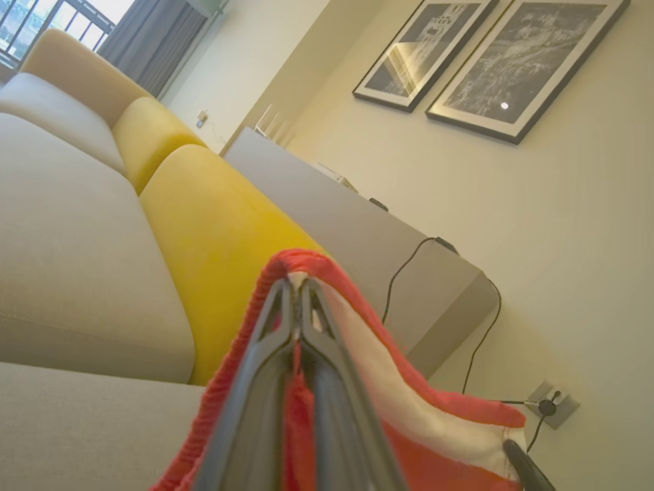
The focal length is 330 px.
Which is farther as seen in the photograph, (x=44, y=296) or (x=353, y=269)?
(x=353, y=269)

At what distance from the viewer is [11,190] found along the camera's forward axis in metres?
0.669

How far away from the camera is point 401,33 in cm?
178.1

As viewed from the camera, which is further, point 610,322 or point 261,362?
point 610,322

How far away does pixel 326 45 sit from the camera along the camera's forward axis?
6.421 feet

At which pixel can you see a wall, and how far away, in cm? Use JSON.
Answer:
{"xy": [608, 238], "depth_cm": 94.7}

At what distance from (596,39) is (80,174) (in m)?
1.780

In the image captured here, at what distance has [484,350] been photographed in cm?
99.7

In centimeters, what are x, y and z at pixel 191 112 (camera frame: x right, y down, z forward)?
(-99.9, -98.3, 241.2)

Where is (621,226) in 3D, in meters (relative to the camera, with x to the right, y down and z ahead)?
(0.788, -0.050, 0.942)

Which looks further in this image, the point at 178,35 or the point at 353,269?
the point at 178,35

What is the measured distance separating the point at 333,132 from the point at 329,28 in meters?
0.633

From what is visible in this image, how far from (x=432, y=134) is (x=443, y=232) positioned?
1.530 ft

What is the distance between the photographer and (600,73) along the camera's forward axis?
44.97 inches

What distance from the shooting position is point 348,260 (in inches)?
42.04

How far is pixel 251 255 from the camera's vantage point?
84.9cm

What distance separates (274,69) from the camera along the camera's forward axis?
74.80 inches

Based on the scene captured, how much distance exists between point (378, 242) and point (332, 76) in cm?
142.6
